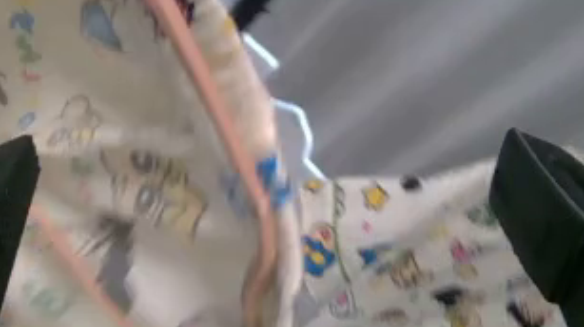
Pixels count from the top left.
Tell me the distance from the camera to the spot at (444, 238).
66.1 cm
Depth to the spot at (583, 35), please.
116.1 cm
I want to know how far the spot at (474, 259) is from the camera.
68.9 cm
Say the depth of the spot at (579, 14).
116.0 cm
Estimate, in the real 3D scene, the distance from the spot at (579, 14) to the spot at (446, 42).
27.1 cm
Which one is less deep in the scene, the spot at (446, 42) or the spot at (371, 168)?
the spot at (446, 42)
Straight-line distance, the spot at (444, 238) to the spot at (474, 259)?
5.4 cm
